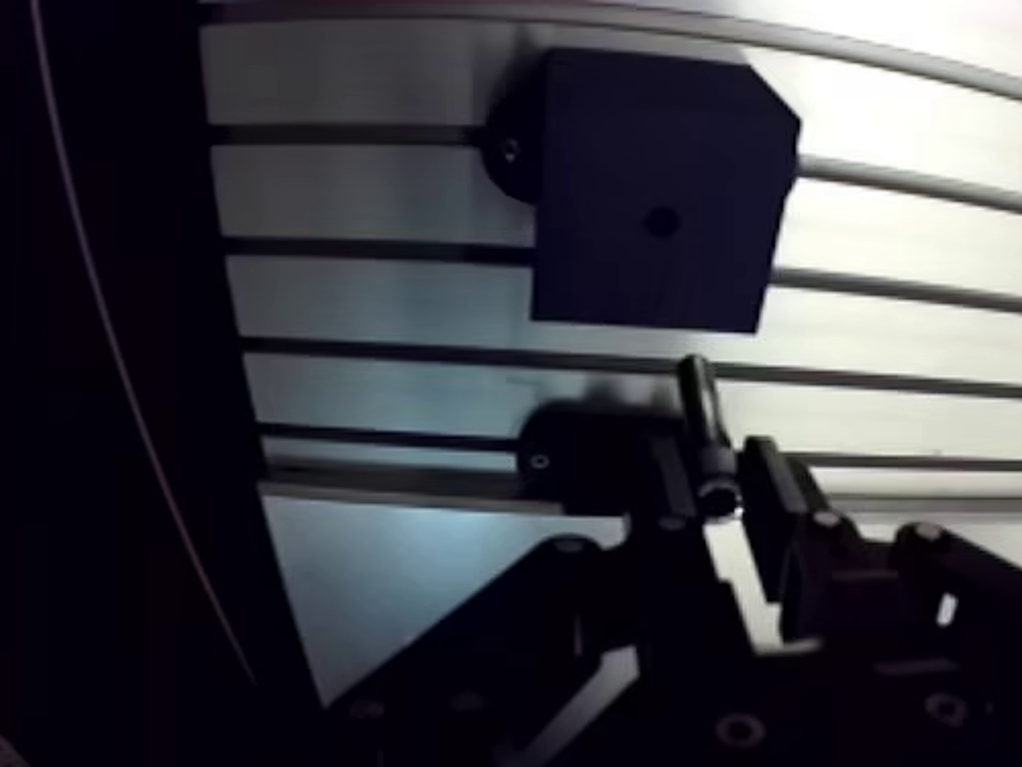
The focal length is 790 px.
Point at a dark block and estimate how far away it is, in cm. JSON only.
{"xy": [668, 129], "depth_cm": 21.1}
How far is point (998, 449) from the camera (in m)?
0.380
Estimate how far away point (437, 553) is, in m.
0.399
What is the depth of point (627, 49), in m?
0.260
